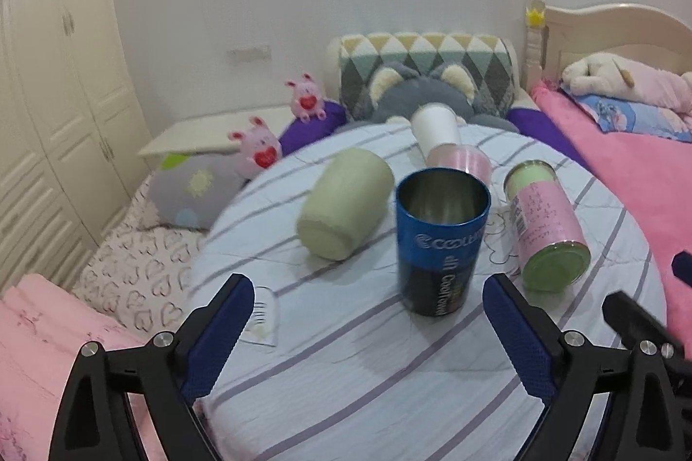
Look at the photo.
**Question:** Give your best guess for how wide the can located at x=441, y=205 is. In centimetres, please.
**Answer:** Roughly 5.6 centimetres.

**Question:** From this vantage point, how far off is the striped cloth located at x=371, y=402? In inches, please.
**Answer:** Looks like 6.9 inches.

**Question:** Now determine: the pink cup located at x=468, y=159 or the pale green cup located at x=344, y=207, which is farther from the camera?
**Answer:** Looks like the pink cup.

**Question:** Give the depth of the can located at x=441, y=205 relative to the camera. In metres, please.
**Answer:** The depth is 0.224 metres.

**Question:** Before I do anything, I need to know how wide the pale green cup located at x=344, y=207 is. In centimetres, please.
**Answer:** It's about 7.4 centimetres across.

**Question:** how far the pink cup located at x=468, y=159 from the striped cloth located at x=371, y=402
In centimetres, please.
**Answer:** 25.7 centimetres or so.

